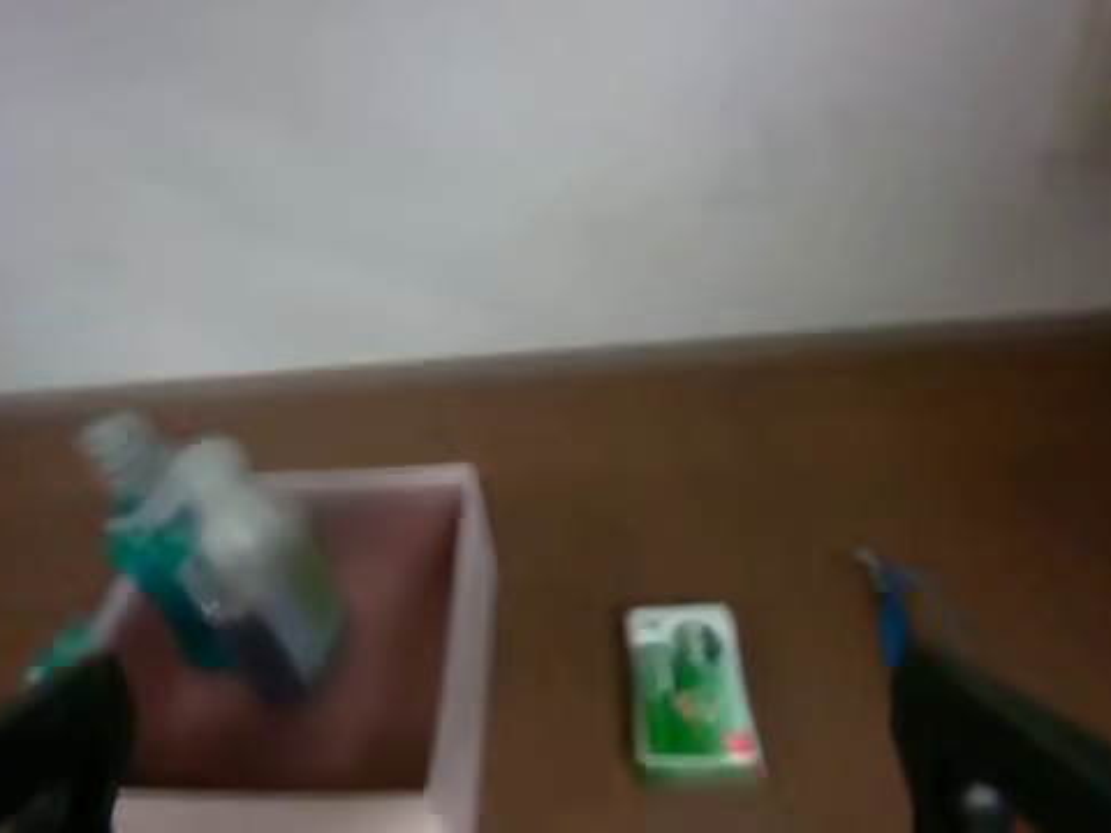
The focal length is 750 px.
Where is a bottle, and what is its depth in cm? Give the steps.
Location: (258, 570)
Edges: (197, 603), (310, 535)
Size in the image = √((310 - 197)² + (603 - 535)²) = 132 px
Physical size ≈ 6.7 cm
Distance = focal length · physical size / size in the image = 750 · 6.7 / 132 = 38.1 cm
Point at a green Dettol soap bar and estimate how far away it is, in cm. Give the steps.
Location: (695, 741)
Edges: (687, 606), (700, 779)
Size in the image = √((700 - 687)² + (779 - 606)²) = 173 px
Physical size ≈ 9.0 cm
Distance = focal length · physical size / size in the image = 750 · 9.0 / 173 = 39.0 cm
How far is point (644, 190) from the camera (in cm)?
57.6
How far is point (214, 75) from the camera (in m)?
0.544
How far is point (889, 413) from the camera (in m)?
0.562
